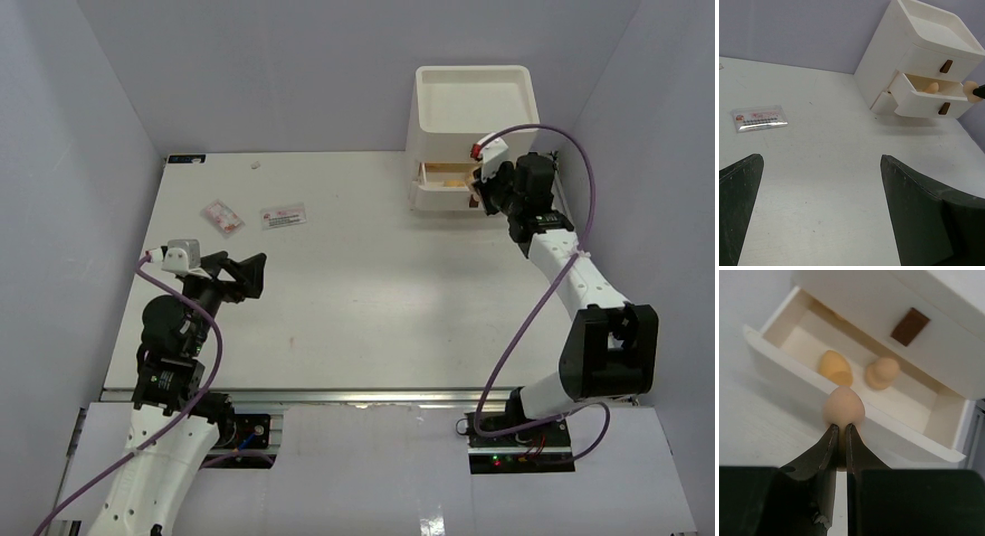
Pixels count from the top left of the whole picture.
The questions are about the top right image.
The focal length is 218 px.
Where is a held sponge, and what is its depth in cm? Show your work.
Position in the image: (970, 90)
Endpoints: (968, 80), (975, 103)
Size in pixels = sqrt((975 - 968)^2 + (103 - 80)^2) = 24 px
Actual size: about 5.6 cm
Distance = focal length * actual size / size in pixels = 218 * 5.6 / 24 = 50.9 cm
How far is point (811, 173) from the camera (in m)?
0.468
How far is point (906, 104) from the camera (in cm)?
56.0
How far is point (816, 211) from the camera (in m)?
0.418
